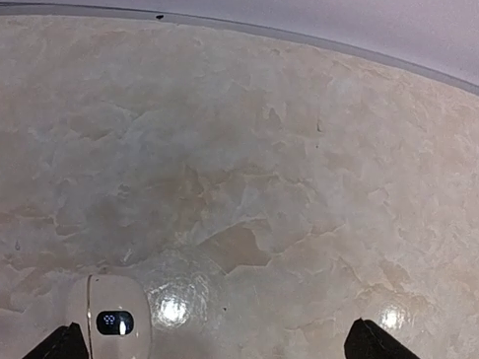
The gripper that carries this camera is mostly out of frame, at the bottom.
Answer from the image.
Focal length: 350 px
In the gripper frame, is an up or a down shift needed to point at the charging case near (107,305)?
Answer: down
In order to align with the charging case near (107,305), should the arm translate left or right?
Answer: left
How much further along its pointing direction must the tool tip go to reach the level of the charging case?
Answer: roughly 5.5 cm
